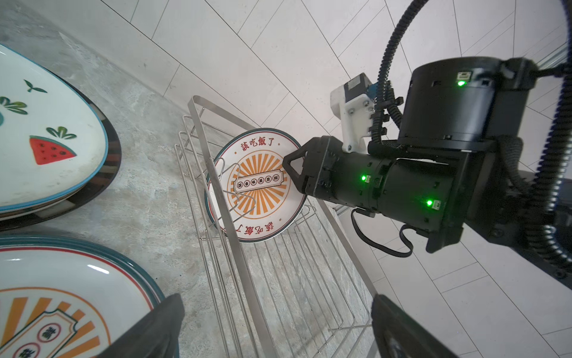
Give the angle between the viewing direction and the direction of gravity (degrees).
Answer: Approximately 68 degrees.
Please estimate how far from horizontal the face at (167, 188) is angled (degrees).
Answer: Approximately 0 degrees.
